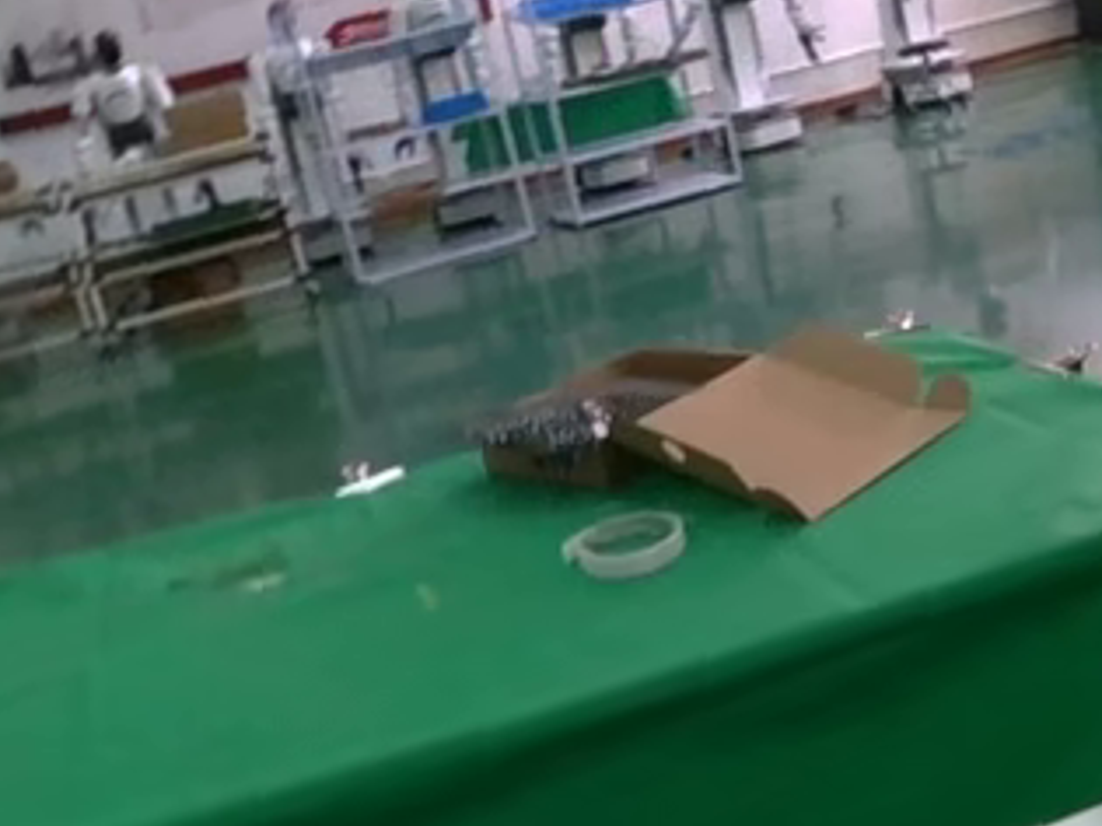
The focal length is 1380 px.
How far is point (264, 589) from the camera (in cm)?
117.8
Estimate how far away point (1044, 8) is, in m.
8.125
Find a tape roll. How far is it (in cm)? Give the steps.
Location: (627, 547)
Edge pixels: (568, 559), (685, 536)
Span in the image = √((685 - 568)² + (559 - 536)²) = 119 px
Actual span ≈ 9.2 cm
Distance = focal length · actual span / span in the image = 1380 · 9.2 / 119 = 106.7 cm
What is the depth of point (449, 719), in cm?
88.4
